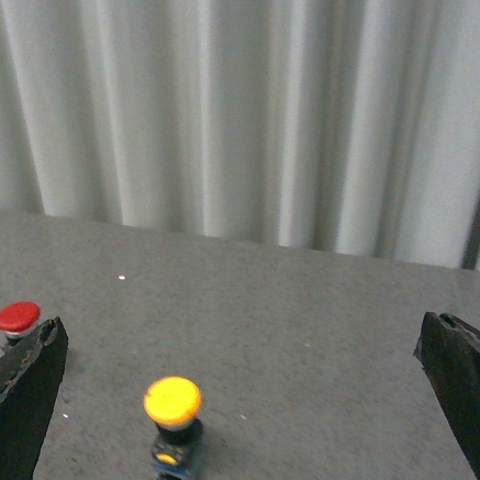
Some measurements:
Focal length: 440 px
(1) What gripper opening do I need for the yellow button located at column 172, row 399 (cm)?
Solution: 3.9 cm
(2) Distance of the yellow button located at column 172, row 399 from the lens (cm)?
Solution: 29.8 cm
